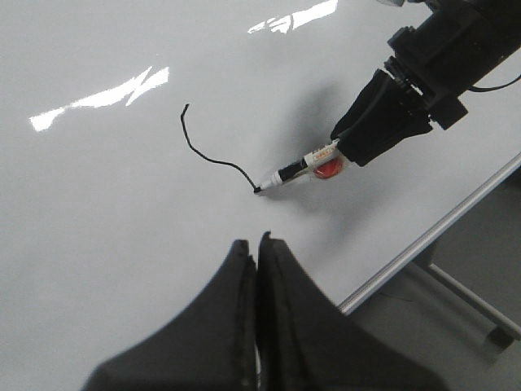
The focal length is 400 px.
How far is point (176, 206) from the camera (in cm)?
34.2
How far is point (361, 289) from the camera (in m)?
0.461
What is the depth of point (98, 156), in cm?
31.0
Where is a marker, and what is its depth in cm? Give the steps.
Position in the image: (328, 152)
Endpoints: (254, 191), (336, 147)
Span in the image = sqrt((336 - 254)^2 + (191 - 147)^2) = 93 px
Actual span ≈ 8.7 cm
Distance from the camera = focal length * actual span / span in the image = 400 * 8.7 / 93 = 37.4 cm
